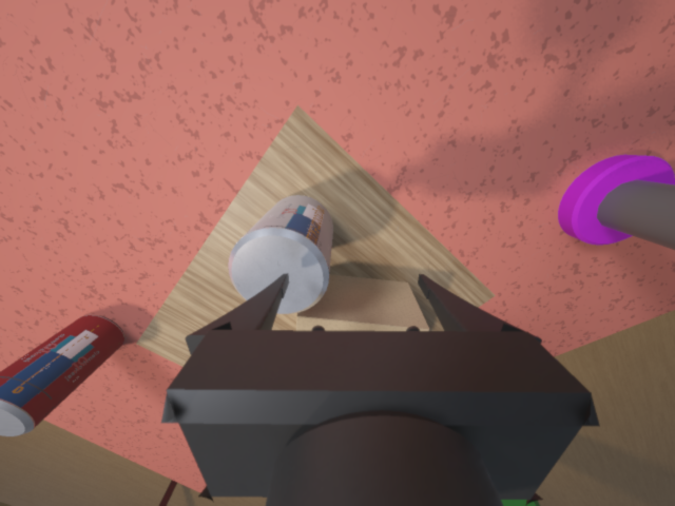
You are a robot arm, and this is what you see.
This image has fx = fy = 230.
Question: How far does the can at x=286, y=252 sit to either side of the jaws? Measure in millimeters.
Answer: left: 46

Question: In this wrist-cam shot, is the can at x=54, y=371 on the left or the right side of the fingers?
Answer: left

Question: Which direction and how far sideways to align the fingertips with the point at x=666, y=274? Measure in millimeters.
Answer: right: 395

